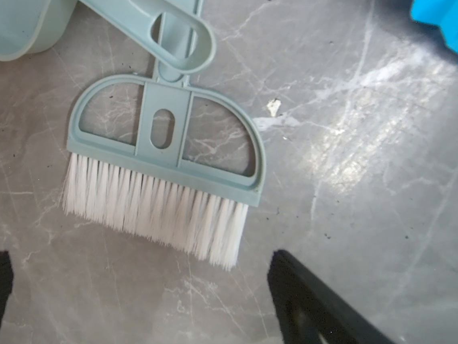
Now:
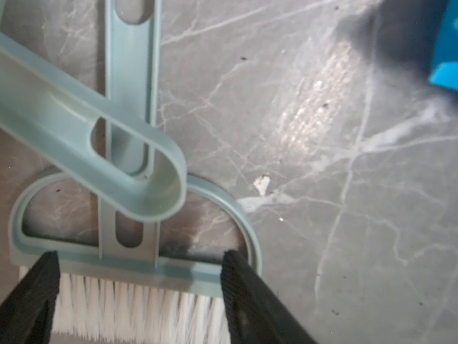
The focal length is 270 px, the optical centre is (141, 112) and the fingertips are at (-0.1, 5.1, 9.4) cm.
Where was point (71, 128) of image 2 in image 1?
[139, 21]
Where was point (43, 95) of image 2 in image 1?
out of view
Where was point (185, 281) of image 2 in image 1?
[201, 179]
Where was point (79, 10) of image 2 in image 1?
out of view
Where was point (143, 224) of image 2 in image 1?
[173, 130]
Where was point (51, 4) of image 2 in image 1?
out of view
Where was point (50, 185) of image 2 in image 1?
[106, 90]
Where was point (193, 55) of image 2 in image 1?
out of view
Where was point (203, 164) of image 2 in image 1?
[228, 84]
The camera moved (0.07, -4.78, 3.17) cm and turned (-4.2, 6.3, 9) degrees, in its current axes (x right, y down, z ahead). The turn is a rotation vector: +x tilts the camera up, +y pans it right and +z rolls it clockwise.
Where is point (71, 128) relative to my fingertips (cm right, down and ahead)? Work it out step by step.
In image 1: (139, 21)
Lens distortion: small, but non-square pixels can throw off triangulation
Estimated depth ≈ 8.1 cm
Right of the camera = (x - centre x) * depth / focal length = (71 - 141) * 8.1 / 270 = -2.1 cm
Down from the camera = (y - centre y) * depth / focal length = (128 - 112) * 8.1 / 270 = 0.5 cm
From the fingertips = (right, down, depth) - fingertips = (-2.1, 0.5, 8.1) - (-0.1, 5.1, 9.4) = (-2.0, -4.6, -1.3) cm
If I closed now, would that point be between the fingertips? no
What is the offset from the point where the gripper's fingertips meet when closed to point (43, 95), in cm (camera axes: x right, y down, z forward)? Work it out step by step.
In image 1: out of view, so can't triangulate
Estimated depth ≈ 8.2 cm
Right of the camera = (x - centre x) * depth / focal length = (43 - 141) * 8.2 / 270 = -3.0 cm
Down from the camera = (y - centre y) * depth / focal length = (95 - 112) * 8.2 / 270 = -0.5 cm
From the fingertips = (right, down, depth) - fingertips = (-3.0, -0.5, 8.2) - (-0.1, 5.1, 9.4) = (-2.9, -5.6, -1.2) cm
If I closed now, would that point be between the fingertips? no
